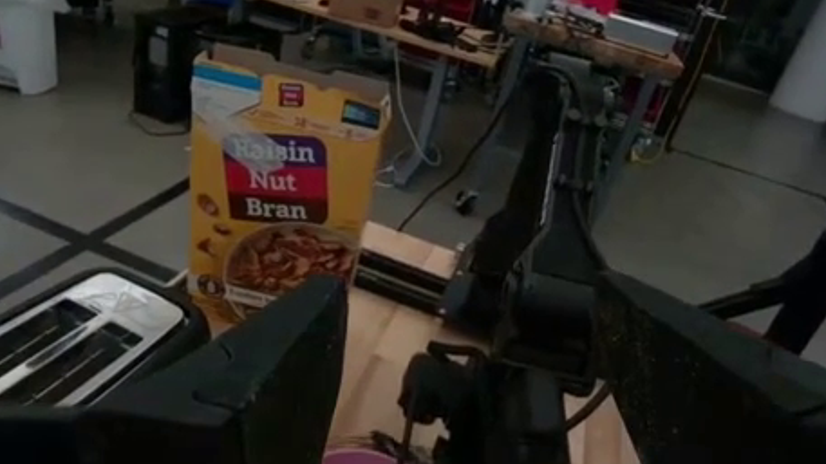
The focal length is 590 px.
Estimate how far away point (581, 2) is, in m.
2.780
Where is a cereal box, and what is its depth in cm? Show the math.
Location: (291, 121)
Opposite edges: (189, 182), (372, 186)
Apparent size = √((372 − 189)² + (186 − 182)²) = 183 px
Real size ≈ 20.0 cm
Distance = focal length × real size / apparent size = 590 × 20.0 / 183 = 64.5 cm
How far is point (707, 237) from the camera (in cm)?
343.1
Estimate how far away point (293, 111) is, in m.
0.591
